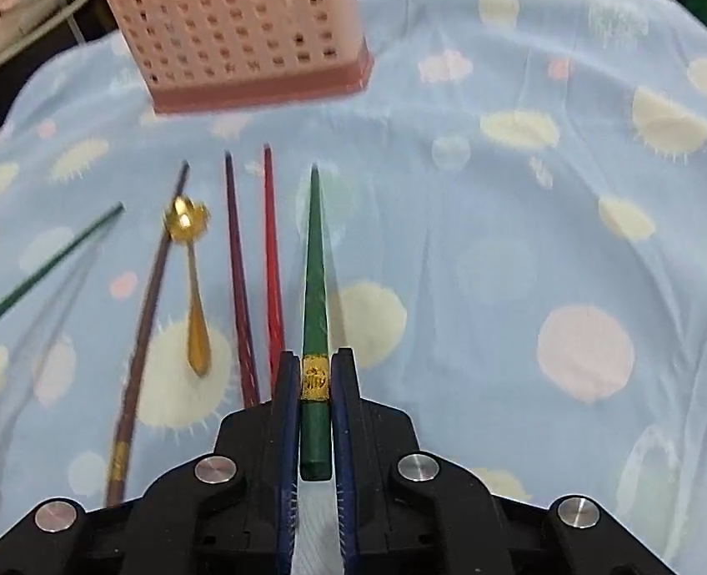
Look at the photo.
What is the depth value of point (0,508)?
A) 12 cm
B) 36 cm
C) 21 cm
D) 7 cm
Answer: C
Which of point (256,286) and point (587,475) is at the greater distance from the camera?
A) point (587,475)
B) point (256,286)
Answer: B
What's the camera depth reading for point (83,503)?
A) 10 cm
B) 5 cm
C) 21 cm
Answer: C
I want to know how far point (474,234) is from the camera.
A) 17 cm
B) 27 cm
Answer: B
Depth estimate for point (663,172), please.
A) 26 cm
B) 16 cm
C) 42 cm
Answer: A
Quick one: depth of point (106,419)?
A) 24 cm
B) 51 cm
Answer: A
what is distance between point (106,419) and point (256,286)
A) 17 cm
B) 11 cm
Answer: B
